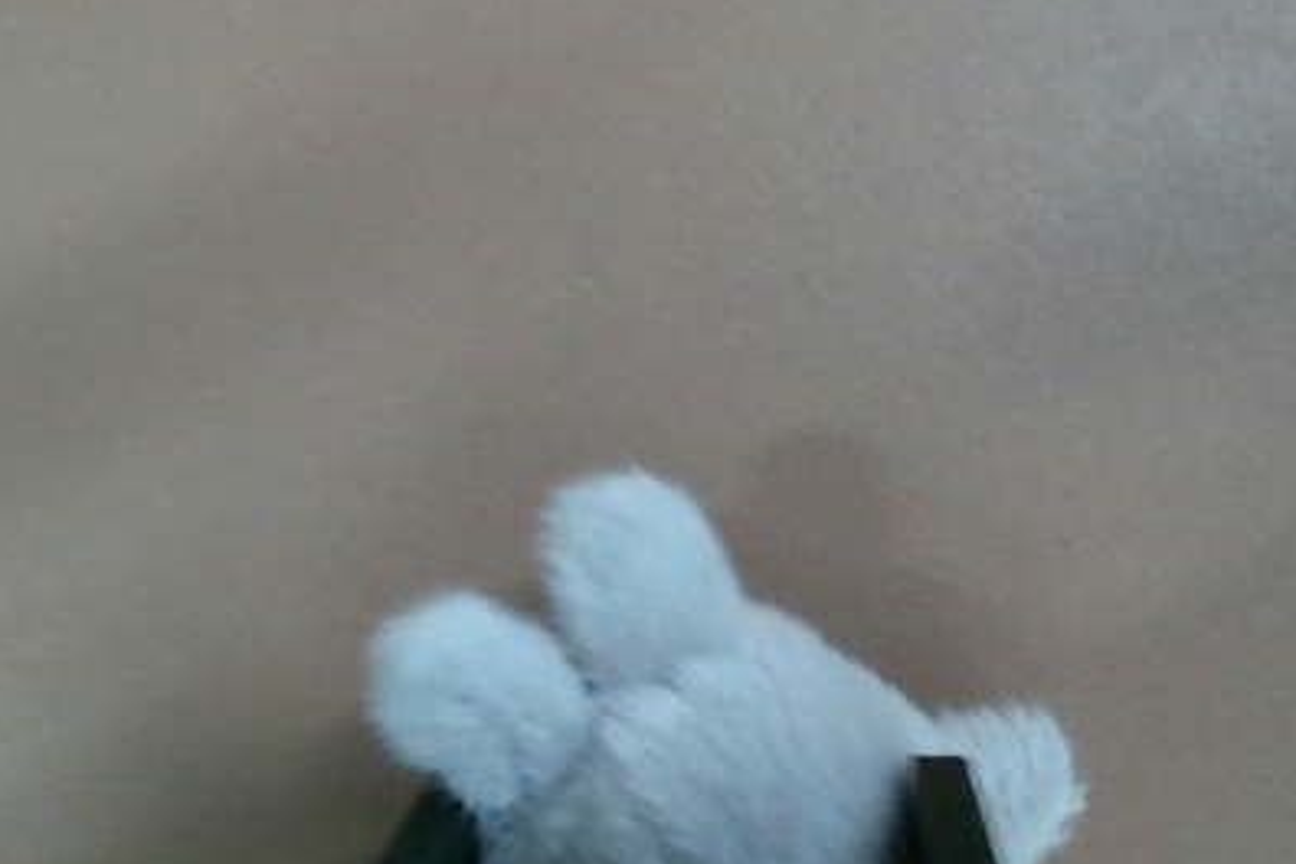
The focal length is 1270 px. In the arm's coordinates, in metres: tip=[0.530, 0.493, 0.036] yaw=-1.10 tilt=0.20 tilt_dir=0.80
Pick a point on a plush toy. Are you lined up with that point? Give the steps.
Plush toy: at (679, 767)
Where the gripper would land: (699, 816)
Error right in the image ~ -0.001 m
Error up in the image ~ 0.009 m
Image right, in the arm's axes = (cos(yaw), sin(yaw)) = (cos(-1.10), sin(-1.10)) = (0.454, -0.891)
Image up, in the arm's axes = (-sin(yaw), cos(yaw)) = (0.891, 0.454)
Move = error right * image right + error up * image up = -0.001 * (0.454, -0.891) + 0.009 * (0.891, 0.454) = (0.008, 0.005) m
New position = tip + move = (0.530, 0.493) + (0.008, 0.005) = (0.538, 0.498) m
Length of the move = sqrt(0.008**2 + 0.005**2) = 0.009 m
Lined up (within 0.02 m)? 0.009 < 0.02, so yes
